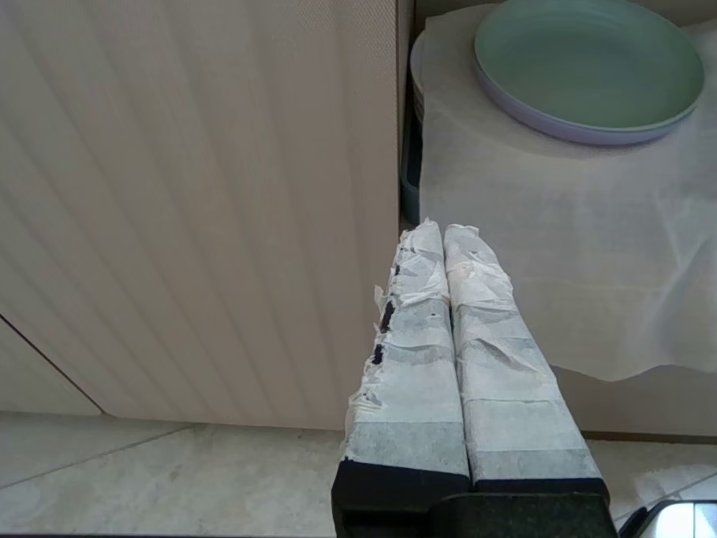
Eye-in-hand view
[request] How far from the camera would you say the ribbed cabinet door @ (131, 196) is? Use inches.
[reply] 14.7
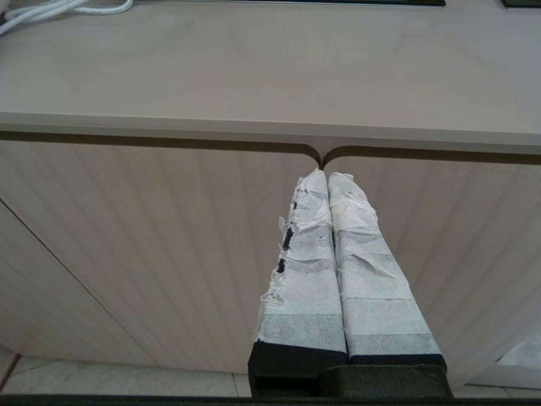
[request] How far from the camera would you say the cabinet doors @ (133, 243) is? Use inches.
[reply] 20.9
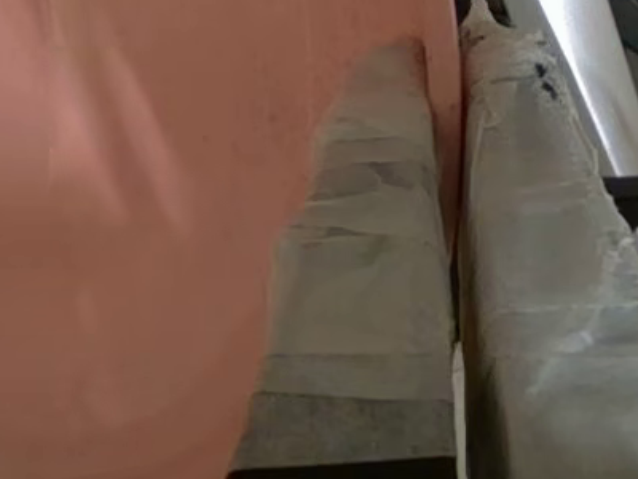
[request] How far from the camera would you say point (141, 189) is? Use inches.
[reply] 7.2
